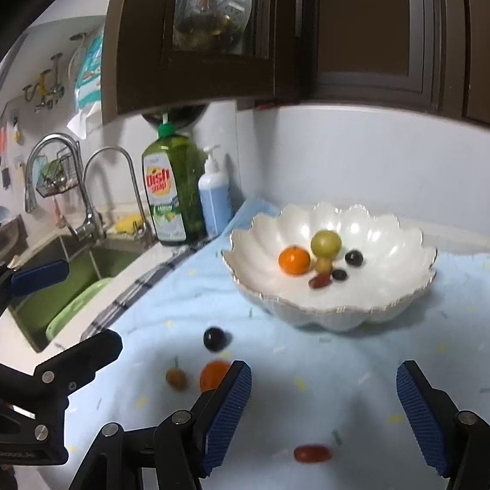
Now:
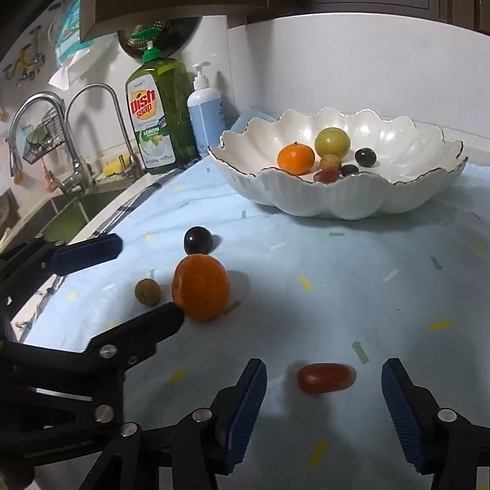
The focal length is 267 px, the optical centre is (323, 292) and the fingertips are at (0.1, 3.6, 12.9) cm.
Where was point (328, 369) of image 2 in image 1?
[313, 448]
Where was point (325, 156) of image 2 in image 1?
[319, 258]
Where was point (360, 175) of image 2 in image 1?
[344, 306]
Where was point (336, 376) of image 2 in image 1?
[319, 453]
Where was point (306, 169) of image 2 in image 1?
[303, 271]
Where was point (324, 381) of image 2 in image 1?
[310, 456]
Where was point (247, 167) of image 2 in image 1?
[252, 266]
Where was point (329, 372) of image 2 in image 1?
[314, 450]
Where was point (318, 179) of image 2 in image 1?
[312, 285]
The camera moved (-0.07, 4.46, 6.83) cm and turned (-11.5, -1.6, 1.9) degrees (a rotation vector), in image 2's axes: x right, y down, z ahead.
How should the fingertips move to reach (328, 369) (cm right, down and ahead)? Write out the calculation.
Match in image 1: (313, 448)
Lens distortion: too large to triangulate
Depth by eye ≈ 13.9 cm
Right of the camera = (x − centre x) × depth / focal length = (328 − 323) × 13.9 / 267 = 0.3 cm
Down from the camera = (y − centre y) × depth / focal length = (369 − 292) × 13.9 / 267 = 4.0 cm
Offset = (right, down, depth) − fingertips = (0.3, 4.0, 13.9) − (0.1, 3.6, 12.9) = (0.2, 0.4, 1.0) cm
Would closing now pinch that exact spot? maybe
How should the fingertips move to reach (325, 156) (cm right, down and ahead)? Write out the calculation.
Match in image 1: (319, 258)
Lens distortion: too large to triangulate
Depth by eye ≈ 29.1 cm
Right of the camera ≈ 0.2 cm
Down from the camera ≈ -16.3 cm
Offset = (right, down, depth) − fingertips = (0.2, -16.3, 29.1) − (0.1, 3.6, 12.9) = (0.1, -19.9, 16.2) cm
Would closing now pinch that exact spot? no
